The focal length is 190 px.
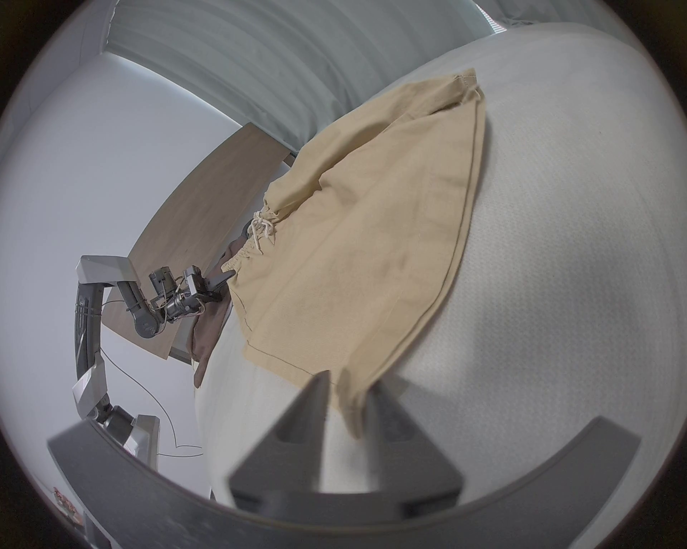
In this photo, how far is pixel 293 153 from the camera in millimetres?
1197

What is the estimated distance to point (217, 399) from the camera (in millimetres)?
221

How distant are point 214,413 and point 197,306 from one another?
231 mm

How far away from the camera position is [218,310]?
1.282ft

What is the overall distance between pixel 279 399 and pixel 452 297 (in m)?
0.142

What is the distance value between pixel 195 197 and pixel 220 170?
232 mm

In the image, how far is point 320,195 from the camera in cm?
24.8

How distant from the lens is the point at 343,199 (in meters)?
0.181

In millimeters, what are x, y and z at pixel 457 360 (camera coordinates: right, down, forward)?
(46, 34, 63)

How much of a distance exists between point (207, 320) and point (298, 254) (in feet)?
1.282

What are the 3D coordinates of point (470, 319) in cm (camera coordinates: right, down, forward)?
(5.3, 1.9, 6.7)

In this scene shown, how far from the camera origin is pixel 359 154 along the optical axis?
0.163 m

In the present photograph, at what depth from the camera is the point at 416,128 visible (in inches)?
4.89

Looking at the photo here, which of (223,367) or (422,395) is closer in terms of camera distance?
(422,395)

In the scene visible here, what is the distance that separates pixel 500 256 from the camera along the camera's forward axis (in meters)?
0.066

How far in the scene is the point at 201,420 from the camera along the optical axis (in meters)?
0.234

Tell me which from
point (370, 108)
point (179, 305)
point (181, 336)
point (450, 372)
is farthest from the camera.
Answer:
point (181, 336)

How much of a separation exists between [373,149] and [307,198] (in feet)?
0.553

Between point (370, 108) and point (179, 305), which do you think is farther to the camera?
point (179, 305)

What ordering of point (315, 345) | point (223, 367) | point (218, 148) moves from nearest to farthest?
1. point (315, 345)
2. point (223, 367)
3. point (218, 148)

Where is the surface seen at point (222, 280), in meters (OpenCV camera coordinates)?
(-0.265, 0.012, 0.364)

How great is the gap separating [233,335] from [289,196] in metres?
0.264

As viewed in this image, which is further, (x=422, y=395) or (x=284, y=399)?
(x=284, y=399)
